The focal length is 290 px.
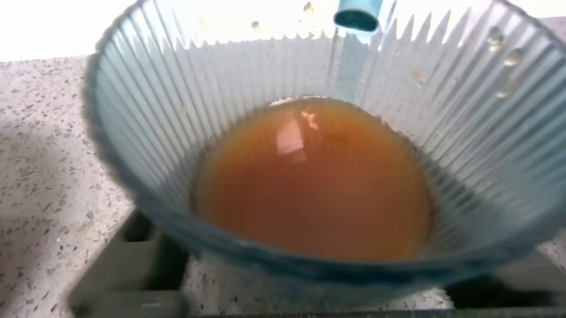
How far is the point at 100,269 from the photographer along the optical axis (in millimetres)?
65

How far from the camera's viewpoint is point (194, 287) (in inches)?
4.94

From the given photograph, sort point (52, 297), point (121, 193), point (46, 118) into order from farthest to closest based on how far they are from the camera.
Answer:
1. point (46, 118)
2. point (121, 193)
3. point (52, 297)

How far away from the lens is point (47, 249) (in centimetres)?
13.6

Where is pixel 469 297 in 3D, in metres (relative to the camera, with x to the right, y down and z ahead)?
(0.048, 0.035, 0.071)

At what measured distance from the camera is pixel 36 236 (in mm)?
140

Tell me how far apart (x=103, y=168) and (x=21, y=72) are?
13.1 centimetres

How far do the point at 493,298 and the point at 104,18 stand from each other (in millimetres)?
270

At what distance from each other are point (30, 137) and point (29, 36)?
92 millimetres

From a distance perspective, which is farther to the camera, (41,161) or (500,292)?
(41,161)

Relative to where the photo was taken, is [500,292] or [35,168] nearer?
[500,292]

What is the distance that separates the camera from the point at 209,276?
5.03 inches

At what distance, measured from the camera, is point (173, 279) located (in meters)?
0.073

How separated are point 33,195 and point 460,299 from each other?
198mm

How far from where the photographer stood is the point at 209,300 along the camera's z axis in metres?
0.123

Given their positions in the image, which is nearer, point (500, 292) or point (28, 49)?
point (500, 292)

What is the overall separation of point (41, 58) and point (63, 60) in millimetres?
19

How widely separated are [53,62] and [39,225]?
0.149 meters

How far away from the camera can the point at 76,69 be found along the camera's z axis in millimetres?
219

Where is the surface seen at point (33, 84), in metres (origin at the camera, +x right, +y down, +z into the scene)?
(-0.180, -0.054, 0.209)

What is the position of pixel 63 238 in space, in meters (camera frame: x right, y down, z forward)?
(-0.105, 0.040, 0.139)

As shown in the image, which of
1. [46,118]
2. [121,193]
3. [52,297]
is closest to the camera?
[52,297]

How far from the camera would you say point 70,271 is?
0.130 meters
